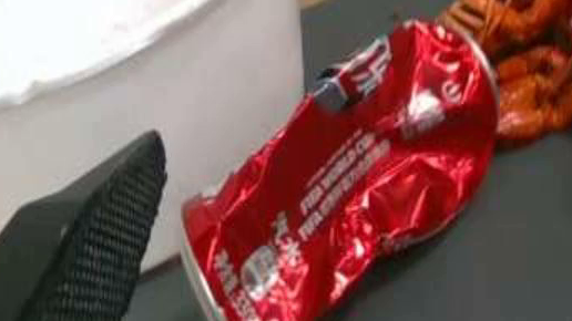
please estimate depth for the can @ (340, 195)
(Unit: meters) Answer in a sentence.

The distance between the lens and the can @ (340, 195) is 0.19 m.

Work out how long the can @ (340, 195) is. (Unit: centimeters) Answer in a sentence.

Along its longest axis, the can @ (340, 195) measures 13 cm.

